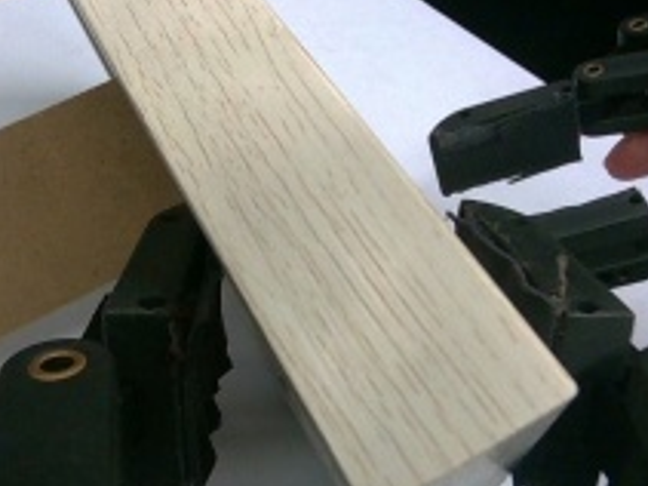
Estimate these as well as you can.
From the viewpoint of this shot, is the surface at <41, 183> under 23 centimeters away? yes
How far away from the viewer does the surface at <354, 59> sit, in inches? I'd estimate 16.5 inches.
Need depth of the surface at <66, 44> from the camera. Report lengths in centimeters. Its depth is about 35.5 centimeters.
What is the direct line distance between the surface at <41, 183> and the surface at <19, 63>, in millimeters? Around 214 millimeters.
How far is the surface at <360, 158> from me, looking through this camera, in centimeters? Its depth is about 6.3 centimeters.
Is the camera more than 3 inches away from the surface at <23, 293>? yes
